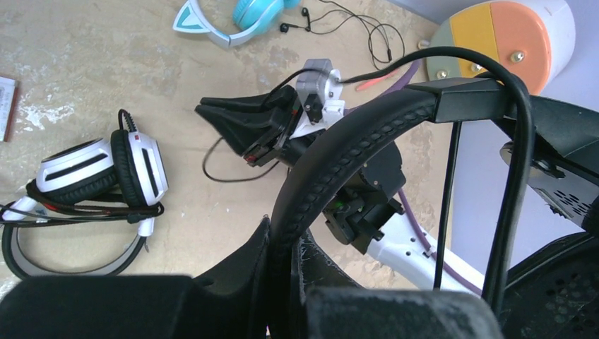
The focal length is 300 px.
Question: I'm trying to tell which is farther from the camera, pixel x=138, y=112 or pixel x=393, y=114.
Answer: That would be pixel x=138, y=112.

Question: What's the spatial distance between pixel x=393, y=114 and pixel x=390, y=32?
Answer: 698 millimeters or so.

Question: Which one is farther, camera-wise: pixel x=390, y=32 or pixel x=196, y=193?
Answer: Pixel x=390, y=32 is more distant.

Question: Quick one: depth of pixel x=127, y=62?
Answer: I'd say 431 millimeters.

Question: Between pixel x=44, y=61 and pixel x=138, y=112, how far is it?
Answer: Approximately 120 millimeters.

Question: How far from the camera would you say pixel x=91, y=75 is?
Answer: Somewhere near 409 millimeters.

